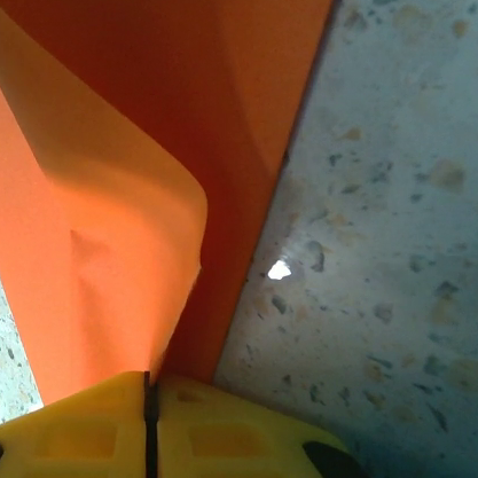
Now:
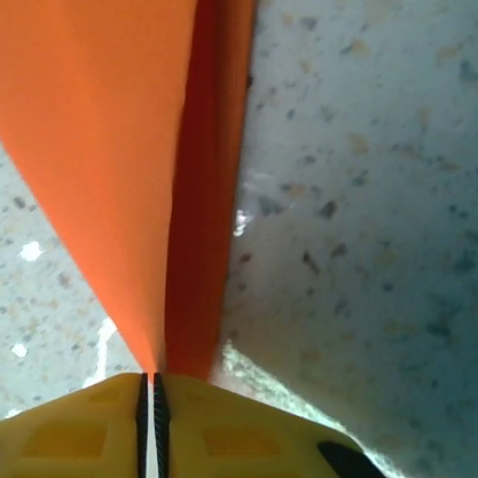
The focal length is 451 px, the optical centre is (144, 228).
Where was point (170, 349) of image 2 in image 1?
moved
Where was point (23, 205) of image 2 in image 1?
[13, 357]
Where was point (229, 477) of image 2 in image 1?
on the gripper
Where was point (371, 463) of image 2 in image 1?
on the gripper
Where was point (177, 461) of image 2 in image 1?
on the gripper
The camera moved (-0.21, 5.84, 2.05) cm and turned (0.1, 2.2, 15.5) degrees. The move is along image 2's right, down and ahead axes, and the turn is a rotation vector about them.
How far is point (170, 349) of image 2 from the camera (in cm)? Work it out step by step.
In image 1: it moved, so can't triangulate
Estimated depth ≈ 8.7 cm
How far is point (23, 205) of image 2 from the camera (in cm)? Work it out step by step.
In image 1: (13, 357)
Lens distortion: small
Without the rotation = (13, 357) rotated by (-0.1, -2.2, -15.5) degrees = (34, 392)
Shift in y = 392 − 205 = 187 px
Pixels from centre = 392 − 228 = 164 px
Depth = (focal length × move down − pixels from centre × move ahead) / shift = (451 × 5.84 − 164 × 2.05) / 187 = (2633.84 − 336.2) / 187 = 2297.64 / 187 = 12.3 cm
